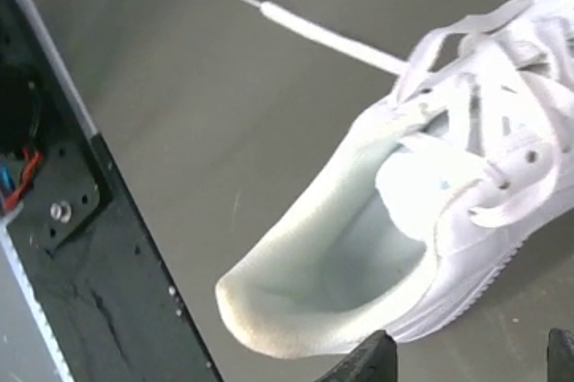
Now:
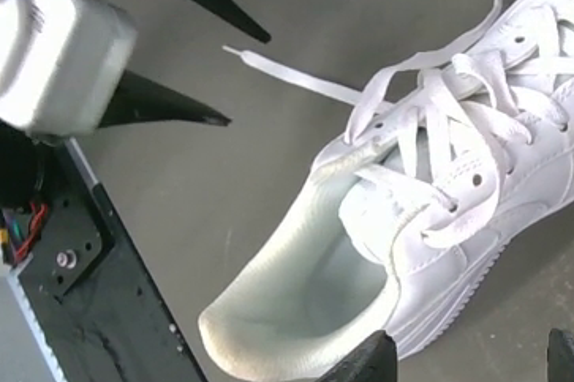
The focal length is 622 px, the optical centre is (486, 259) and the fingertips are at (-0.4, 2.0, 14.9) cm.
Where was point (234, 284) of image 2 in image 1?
[255, 251]
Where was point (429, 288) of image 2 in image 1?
[468, 268]
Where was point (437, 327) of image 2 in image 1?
[459, 307]
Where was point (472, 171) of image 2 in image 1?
[527, 147]
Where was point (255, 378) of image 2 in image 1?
[275, 352]
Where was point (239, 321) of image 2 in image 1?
[259, 291]
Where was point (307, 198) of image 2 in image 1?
[340, 163]
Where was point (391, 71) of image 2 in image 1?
[442, 33]
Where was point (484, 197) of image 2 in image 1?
[540, 176]
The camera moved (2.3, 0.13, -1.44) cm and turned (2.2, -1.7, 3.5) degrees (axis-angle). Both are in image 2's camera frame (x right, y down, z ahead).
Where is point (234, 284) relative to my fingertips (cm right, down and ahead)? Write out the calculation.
Match in image 1: (255, 251)
Lens distortion: small
Without the rotation = (255, 251) rotated by (-2.2, 1.7, -3.5) degrees = (276, 288)
Disparity in x = 276 − 234 = 42 px
Pixels from centre = 276 − 486 = -210 px
Depth = (focal length × move right − pixels from centre × move ahead) / disparity = (622 × 2.3 − (-210) × (-1.44)) / 42 = (1430.6 − 302.4) / 42 = 1128.2 / 42 = 26.9 cm
Right of the camera = (x − centre x) × depth / focal length = (234 − 486) × 26.9 / 622 = -10.9 cm
Down from the camera = (y − centre y) × depth / focal length = (284 − 259) × 26.9 / 622 = 1.1 cm
Offset = (right, down, depth) − fingertips = (-10.9, 1.1, 26.9) − (-0.4, 2.0, 14.9) = (-10.5, -0.9, 12.0) cm
If I closed now, would that point be between the fingertips? no
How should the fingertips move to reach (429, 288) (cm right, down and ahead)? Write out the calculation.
Match in image 1: (468, 268)
Lens distortion: small
Without the rotation = (468, 268) rotated by (-2.2, 1.7, -3.5) degrees = (488, 292)
Disparity in x = 488 − 429 = 59 px
Pixels from centre = 488 − 486 = 2 px
Depth = (focal length × move right − pixels from centre × move ahead) / disparity = (622 × 2.3 − 2 × (-1.44)) / 59 = (1430.6 − (-2.88)) / 59 = 1433.48 / 59 = 24.3 cm
Right of the camera = (x − centre x) × depth / focal length = (429 − 486) × 24.3 / 622 = -2.2 cm
Down from the camera = (y − centre y) × depth / focal length = (288 − 259) × 24.3 / 622 = 1.1 cm
Offset = (right, down, depth) − fingertips = (-2.2, 1.1, 24.3) − (-0.4, 2.0, 14.9) = (-1.8, -0.9, 9.4) cm
If I closed now, would that point be between the fingertips? no
